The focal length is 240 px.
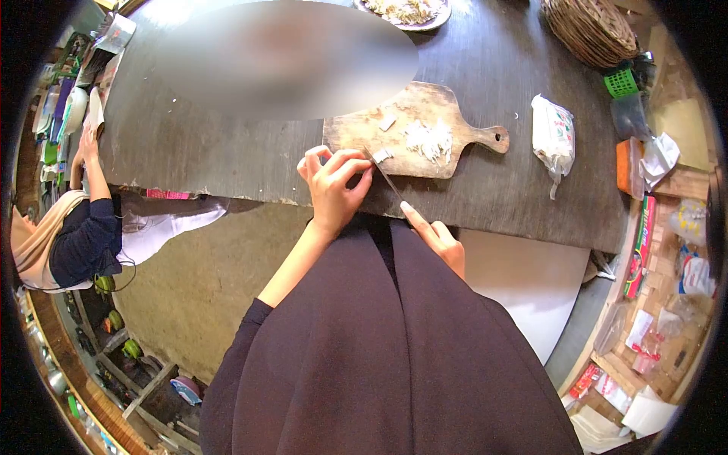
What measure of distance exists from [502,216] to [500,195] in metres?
0.040

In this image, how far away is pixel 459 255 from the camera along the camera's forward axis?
315mm

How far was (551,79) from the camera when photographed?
334 millimetres

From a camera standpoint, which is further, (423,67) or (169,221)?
(169,221)

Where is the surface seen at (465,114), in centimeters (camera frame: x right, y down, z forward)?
(16.9, -19.1, 35.0)

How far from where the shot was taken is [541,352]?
57.7cm

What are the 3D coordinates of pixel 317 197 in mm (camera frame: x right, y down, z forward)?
(-69, -38, 318)

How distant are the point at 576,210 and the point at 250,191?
27.13 inches

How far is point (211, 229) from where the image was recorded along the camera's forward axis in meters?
1.358

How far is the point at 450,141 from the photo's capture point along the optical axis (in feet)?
1.125

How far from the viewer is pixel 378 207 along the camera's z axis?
1.229 ft

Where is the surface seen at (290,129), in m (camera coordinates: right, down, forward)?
(-0.127, -0.158, 0.349)

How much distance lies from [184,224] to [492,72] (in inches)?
49.60

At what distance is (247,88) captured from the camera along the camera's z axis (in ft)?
1.067

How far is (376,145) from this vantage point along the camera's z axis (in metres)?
0.345

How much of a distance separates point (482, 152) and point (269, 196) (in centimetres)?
37.5

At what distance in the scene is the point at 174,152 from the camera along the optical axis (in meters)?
0.338

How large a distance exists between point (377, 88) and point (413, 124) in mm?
84

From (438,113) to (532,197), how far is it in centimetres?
25.0
